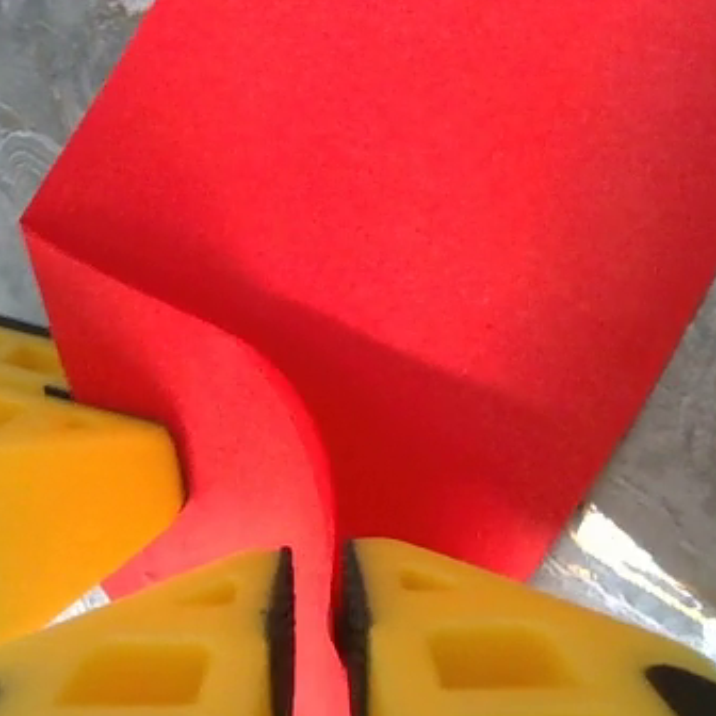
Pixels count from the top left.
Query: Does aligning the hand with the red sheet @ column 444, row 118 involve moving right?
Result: Yes.
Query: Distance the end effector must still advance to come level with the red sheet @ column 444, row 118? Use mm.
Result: 37 mm.
